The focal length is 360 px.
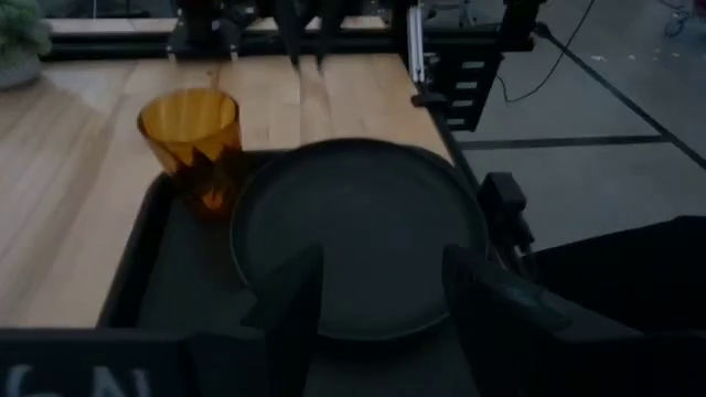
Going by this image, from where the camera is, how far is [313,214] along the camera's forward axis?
0.410 meters

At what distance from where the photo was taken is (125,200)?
0.424 m

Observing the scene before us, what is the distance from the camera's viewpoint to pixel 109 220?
0.401 meters

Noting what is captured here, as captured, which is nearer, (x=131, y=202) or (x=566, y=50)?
(x=131, y=202)

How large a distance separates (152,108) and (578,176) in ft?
6.377

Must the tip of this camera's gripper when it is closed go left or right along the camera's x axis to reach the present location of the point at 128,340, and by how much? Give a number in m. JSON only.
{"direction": "left", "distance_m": 0.032}

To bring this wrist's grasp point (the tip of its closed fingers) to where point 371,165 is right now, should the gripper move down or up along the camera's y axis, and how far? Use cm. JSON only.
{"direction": "up", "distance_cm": 6.5}

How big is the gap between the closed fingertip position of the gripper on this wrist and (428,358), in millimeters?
238

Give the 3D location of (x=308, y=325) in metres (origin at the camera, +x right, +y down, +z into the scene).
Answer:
(-0.011, 0.030, 0.087)

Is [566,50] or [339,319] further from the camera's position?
[566,50]

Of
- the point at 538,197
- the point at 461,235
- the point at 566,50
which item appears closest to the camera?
the point at 461,235

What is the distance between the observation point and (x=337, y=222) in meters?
0.405

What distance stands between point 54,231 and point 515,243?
0.503 metres

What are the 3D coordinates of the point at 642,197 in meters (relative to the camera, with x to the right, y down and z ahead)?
(1.379, -0.019, 1.697)

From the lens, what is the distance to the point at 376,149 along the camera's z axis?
0.464 meters

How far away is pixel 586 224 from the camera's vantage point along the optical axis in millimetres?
1551

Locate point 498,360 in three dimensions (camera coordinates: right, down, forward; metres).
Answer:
(0.030, 0.033, 0.074)

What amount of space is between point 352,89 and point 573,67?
9.005ft

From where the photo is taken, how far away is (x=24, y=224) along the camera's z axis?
0.388 m

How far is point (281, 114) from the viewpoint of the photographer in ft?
1.879

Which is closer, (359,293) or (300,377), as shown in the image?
(300,377)

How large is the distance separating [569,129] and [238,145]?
2.229 metres

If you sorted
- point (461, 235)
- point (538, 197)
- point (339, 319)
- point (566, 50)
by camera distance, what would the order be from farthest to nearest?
point (566, 50), point (538, 197), point (461, 235), point (339, 319)

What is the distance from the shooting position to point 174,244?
1.234 feet

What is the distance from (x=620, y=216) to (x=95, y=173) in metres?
1.914

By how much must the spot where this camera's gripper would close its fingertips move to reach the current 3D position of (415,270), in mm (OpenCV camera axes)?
(51, 51, 253)

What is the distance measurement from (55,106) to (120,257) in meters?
0.350
